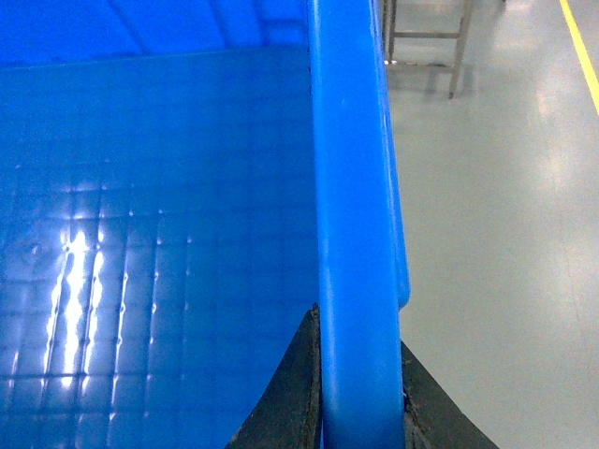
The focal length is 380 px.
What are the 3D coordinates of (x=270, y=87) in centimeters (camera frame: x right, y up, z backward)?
(-2.6, 10.6, -27.2)

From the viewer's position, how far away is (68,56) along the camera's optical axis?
0.286 metres

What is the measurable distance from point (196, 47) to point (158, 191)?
4.48 inches

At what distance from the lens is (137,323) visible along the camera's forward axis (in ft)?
0.778

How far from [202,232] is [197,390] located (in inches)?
3.88

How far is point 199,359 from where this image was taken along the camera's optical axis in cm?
22.8

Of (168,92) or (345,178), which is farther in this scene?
(168,92)

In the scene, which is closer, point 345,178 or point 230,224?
point 345,178

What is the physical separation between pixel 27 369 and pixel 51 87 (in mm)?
206

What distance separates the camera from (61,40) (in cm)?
28.0

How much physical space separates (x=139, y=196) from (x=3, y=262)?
10.5 cm

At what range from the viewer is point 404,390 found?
0.233 feet

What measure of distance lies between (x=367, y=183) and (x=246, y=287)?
17.0 centimetres

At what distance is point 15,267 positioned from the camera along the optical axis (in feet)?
0.842

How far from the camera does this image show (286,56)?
278 millimetres

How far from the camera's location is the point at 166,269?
245mm

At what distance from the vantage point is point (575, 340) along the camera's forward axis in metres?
1.154

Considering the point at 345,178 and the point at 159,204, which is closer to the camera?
the point at 345,178

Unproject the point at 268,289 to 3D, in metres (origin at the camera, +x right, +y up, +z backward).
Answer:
(-0.024, -0.036, -0.236)

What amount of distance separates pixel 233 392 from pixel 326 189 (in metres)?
0.180

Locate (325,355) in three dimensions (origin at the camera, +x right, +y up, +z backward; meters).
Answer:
(0.004, -0.025, -0.075)
